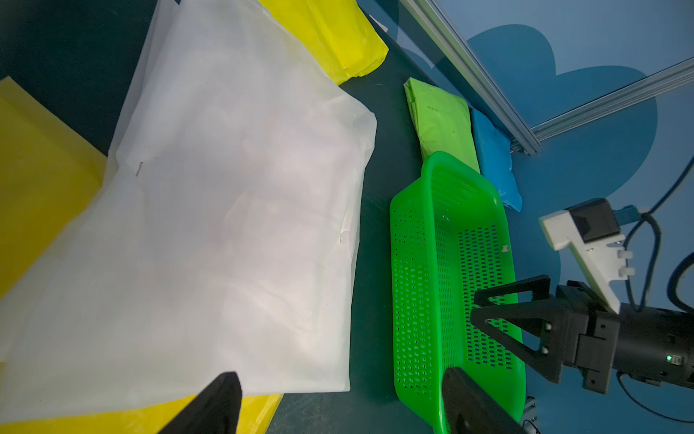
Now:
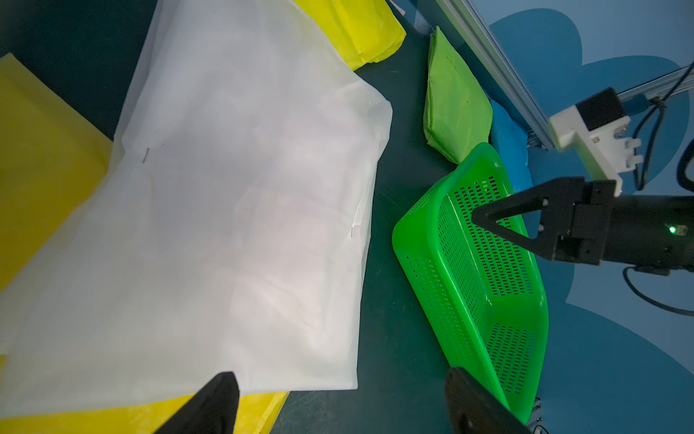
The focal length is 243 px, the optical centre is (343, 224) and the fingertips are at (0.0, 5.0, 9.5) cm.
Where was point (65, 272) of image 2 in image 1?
[62, 281]
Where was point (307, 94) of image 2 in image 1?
[293, 108]
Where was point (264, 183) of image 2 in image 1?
[254, 192]
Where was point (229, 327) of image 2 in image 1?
[222, 332]
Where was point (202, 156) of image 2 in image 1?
[194, 168]
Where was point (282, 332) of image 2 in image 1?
[274, 336]
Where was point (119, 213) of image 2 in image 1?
[113, 225]
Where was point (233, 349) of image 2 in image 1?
[226, 353]
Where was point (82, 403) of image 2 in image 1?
[79, 407]
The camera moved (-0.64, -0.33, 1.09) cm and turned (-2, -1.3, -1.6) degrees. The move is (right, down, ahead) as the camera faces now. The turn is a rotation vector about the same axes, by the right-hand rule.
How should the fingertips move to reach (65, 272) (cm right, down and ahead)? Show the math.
Match in image 1: (62, 281)
Lens distortion: small
Without the rotation = (62, 281) rotated by (2, 1.3, 1.6) degrees = (75, 263)
Disparity in x = 75 - 65 = 10 px
Pixels from centre = 75 - 343 = -268 px
Depth = (focal length × move right - pixels from centre × move ahead) / disparity = (243 × (-0.64) - (-268) × 1.09) / 10 = (-155.52 - (-292.12)) / 10 = 136.6 / 10 = 13.7 cm
Right of the camera ≈ -15.7 cm
Down from the camera ≈ 2.5 cm
From the fingertips = (right, down, depth) - fingertips = (-15.7, 2.5, 13.7) - (0.0, 5.0, 9.5) = (-15.7, -2.5, 4.2) cm
If I closed now, would that point be between the fingertips? no
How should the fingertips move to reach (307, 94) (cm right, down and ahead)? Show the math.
Match in image 1: (293, 108)
Lens distortion: small
Without the rotation = (293, 108) rotated by (2, 1.3, 1.6) degrees = (301, 97)
Disparity in x = 301 - 307 = -6 px, too small to triangulate
Depth by eye ≈ 24.3 cm
Right of the camera ≈ -3.6 cm
Down from the camera ≈ -12.2 cm
From the fingertips = (right, down, depth) - fingertips = (-3.6, -12.2, 24.3) - (0.0, 5.0, 9.5) = (-3.6, -17.2, 14.8) cm
If I closed now, would that point be between the fingertips? no
